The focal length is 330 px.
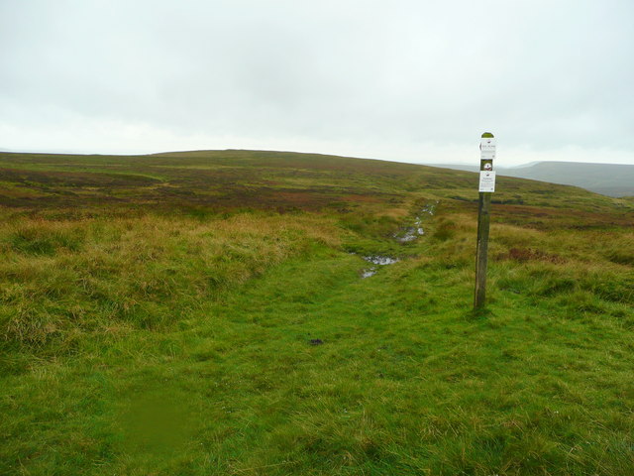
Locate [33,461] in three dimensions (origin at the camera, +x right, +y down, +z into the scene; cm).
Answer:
(-357, 281, 416)

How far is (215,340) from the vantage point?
7.93m

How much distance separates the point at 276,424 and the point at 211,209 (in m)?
24.7

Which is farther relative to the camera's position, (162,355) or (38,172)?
(38,172)

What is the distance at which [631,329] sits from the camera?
734 cm

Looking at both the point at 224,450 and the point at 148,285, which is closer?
the point at 224,450

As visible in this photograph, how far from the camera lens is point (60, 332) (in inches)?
289

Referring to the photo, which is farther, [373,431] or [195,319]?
[195,319]

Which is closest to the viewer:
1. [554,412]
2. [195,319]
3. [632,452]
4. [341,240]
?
[632,452]

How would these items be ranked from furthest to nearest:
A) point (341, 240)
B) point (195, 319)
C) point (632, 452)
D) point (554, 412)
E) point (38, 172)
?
1. point (38, 172)
2. point (341, 240)
3. point (195, 319)
4. point (554, 412)
5. point (632, 452)

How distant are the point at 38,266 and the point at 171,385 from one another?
6.10 meters

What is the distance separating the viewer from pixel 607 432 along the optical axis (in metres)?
3.52

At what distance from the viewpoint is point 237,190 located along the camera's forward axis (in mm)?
53062

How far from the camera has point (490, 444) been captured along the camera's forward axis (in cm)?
358

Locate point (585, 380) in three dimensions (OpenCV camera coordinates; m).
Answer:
(4.09, 2.16, 5.02)

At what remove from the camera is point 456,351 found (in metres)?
6.55

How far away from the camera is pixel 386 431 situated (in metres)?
4.03

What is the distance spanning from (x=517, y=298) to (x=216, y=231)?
13.2m

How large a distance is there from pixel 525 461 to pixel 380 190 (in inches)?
2724

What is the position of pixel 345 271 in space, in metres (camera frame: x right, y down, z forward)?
(1.29, 1.52, 15.12)

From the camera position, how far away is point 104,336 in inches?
299

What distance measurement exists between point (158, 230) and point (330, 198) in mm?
34236

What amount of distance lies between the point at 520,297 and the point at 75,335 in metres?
11.7
